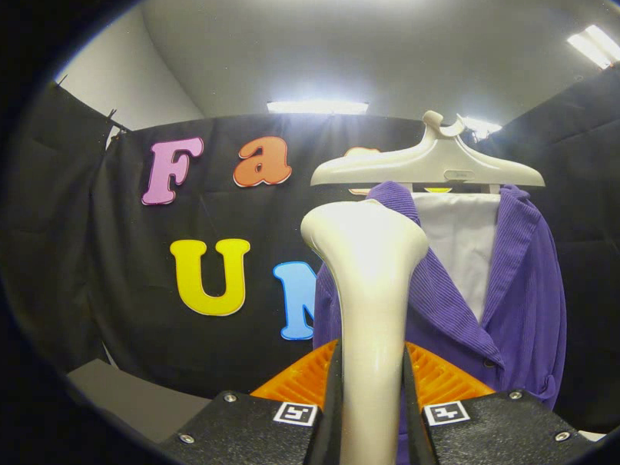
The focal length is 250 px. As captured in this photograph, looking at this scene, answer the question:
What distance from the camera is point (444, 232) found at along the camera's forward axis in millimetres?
278

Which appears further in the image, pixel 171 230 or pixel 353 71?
pixel 353 71

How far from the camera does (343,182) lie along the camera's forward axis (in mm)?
323

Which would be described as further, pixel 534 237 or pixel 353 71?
pixel 353 71

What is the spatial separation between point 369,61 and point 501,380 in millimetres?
2621

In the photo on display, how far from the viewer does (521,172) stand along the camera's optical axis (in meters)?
0.298

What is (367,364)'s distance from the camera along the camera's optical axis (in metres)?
0.107

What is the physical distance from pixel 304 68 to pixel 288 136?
1673mm

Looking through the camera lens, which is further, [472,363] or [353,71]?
[353,71]

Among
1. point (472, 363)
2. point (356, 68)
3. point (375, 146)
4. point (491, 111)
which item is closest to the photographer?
point (472, 363)

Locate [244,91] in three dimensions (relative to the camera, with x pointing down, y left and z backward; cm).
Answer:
(-169.4, 80.7, -226.2)

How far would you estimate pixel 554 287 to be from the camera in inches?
8.35

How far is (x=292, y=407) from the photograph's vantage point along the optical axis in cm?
6.9

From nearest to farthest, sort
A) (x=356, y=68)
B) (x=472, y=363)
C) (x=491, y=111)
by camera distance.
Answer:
(x=472, y=363), (x=356, y=68), (x=491, y=111)

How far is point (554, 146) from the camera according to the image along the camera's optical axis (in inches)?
19.62

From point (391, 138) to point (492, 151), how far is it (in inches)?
19.28

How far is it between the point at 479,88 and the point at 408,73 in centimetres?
88.2

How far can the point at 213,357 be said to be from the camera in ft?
2.447

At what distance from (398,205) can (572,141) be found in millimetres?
774

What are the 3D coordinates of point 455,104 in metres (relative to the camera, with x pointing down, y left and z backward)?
(-1.834, -1.647, -2.309)

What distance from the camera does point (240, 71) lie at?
1883 millimetres

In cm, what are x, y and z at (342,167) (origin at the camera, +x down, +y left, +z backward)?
(-10.1, -4.1, -32.7)

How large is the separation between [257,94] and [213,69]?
686 mm
